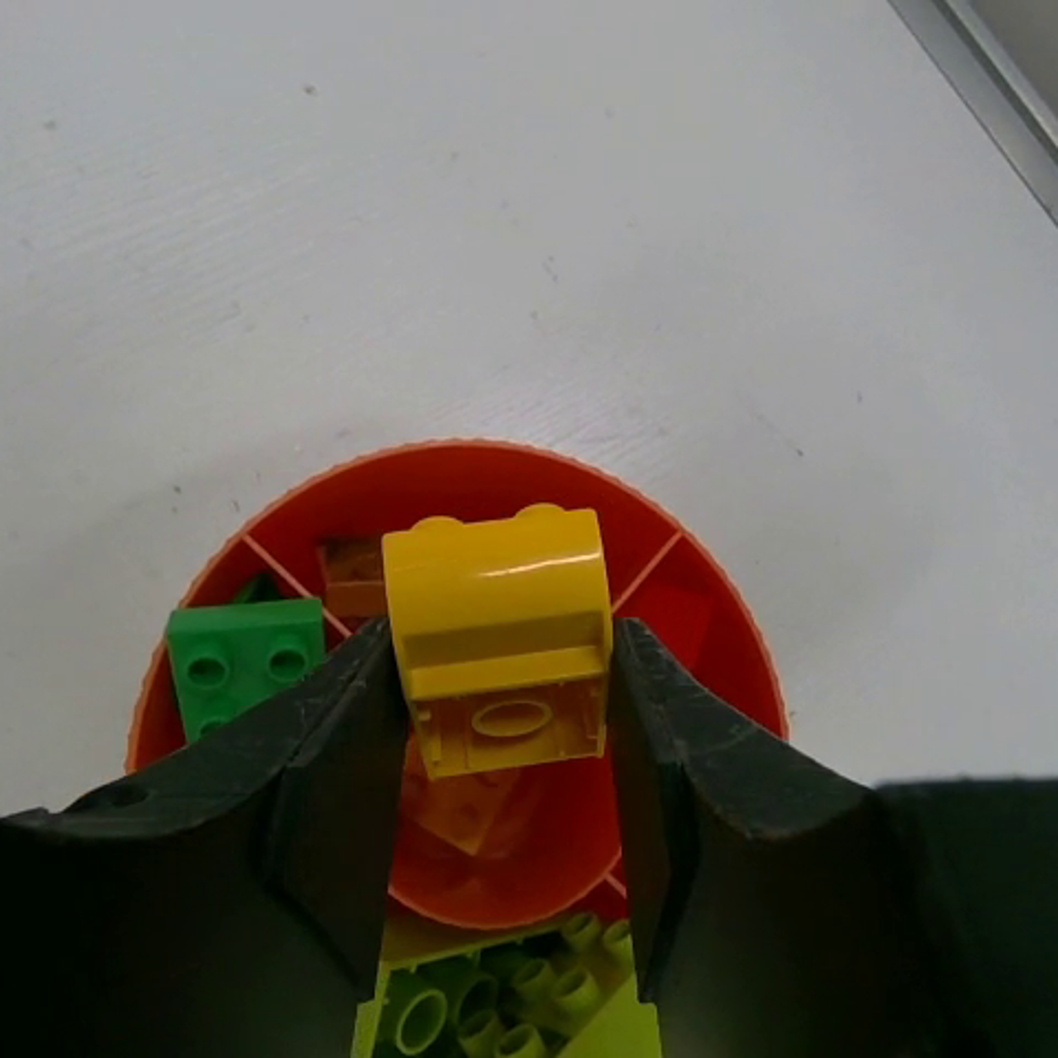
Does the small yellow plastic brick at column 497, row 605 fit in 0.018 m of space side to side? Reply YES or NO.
NO
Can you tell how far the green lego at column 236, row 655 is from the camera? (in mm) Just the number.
178
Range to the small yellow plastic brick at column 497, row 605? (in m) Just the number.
0.122
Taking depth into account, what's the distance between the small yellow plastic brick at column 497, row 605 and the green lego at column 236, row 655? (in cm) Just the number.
8.1
